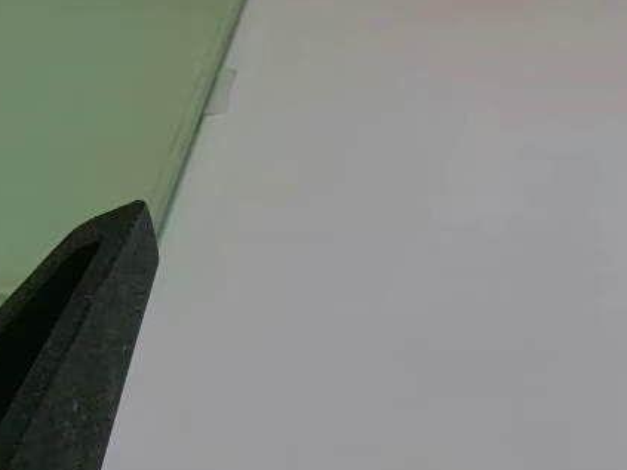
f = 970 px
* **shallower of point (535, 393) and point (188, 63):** Point (535, 393).
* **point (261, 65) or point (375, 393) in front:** Point (375, 393).
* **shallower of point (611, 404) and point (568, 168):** Point (611, 404).
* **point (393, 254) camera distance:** 11 in.
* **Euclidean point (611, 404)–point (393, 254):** 3 in.
